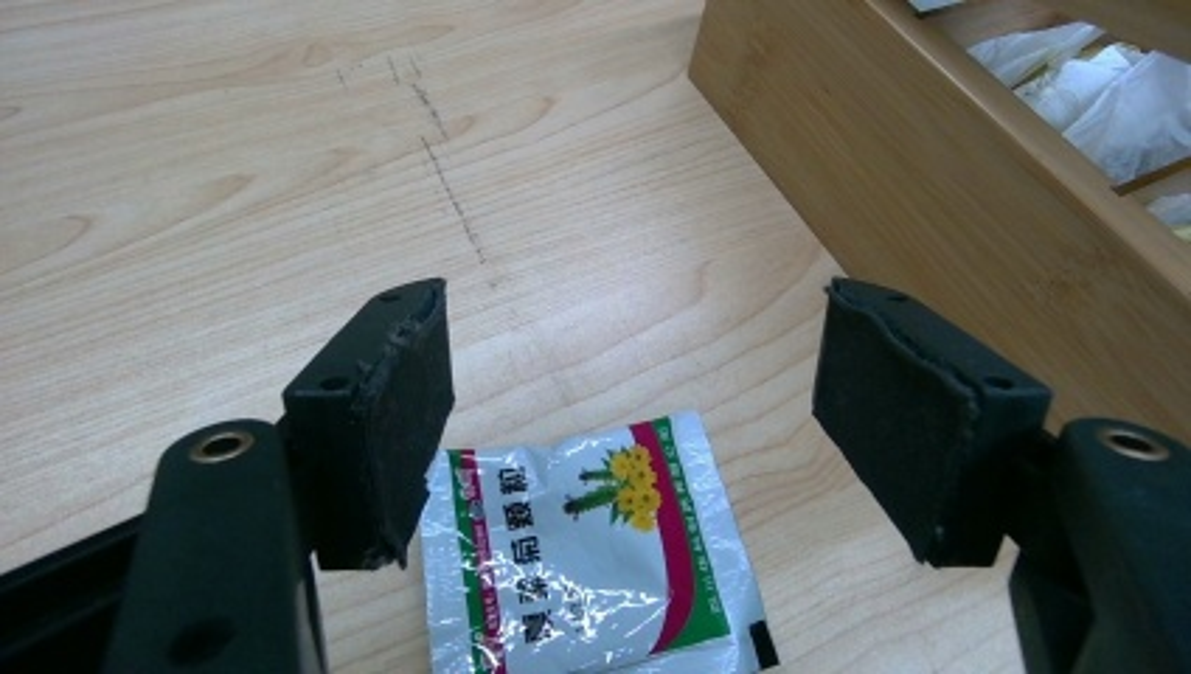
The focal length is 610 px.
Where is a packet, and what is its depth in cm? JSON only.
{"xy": [588, 571], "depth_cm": 15.0}
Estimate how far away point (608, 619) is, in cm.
14.6
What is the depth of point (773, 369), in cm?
19.3
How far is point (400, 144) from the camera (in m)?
0.226
